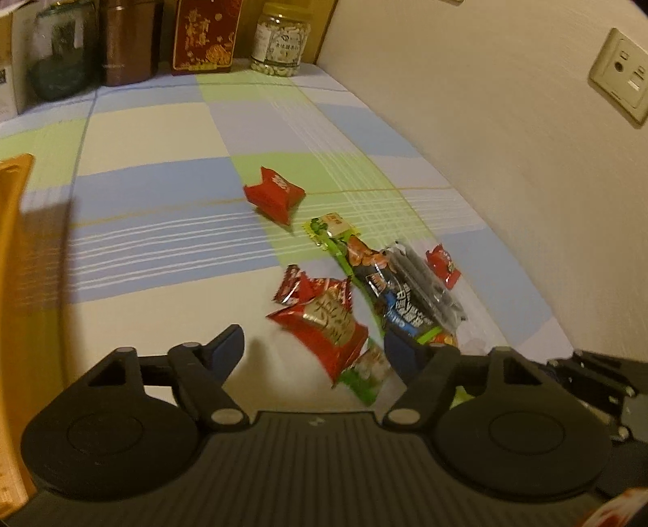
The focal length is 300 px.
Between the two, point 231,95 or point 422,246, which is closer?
point 422,246

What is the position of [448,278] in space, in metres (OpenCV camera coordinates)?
(0.126, 0.021, 0.266)

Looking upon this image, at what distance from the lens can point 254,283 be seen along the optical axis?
215 millimetres

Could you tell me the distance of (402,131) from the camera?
462 millimetres

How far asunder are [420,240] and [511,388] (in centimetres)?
24.8

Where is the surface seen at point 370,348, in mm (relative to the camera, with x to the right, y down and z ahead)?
(37, 60, 192)

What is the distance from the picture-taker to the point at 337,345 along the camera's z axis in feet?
0.56

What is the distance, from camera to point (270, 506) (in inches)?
1.42

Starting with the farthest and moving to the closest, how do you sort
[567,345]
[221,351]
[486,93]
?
1. [486,93]
2. [567,345]
3. [221,351]

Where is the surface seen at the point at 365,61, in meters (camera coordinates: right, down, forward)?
(0.096, -0.372, 0.485)

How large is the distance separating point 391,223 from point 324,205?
0.07 metres

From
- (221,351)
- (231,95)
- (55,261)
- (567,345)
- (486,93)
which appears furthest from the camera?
(231,95)

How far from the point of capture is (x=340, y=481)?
4.2cm

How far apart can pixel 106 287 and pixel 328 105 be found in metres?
0.42

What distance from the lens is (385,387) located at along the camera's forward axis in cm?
18.9

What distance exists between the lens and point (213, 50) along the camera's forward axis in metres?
0.40

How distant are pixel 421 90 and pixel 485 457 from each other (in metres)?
0.49

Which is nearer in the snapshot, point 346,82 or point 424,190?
point 424,190

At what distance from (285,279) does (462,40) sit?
1.349 ft

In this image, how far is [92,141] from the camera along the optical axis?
26.4cm

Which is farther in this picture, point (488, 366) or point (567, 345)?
point (567, 345)

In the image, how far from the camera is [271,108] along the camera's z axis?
39.6 cm

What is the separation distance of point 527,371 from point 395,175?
331 mm
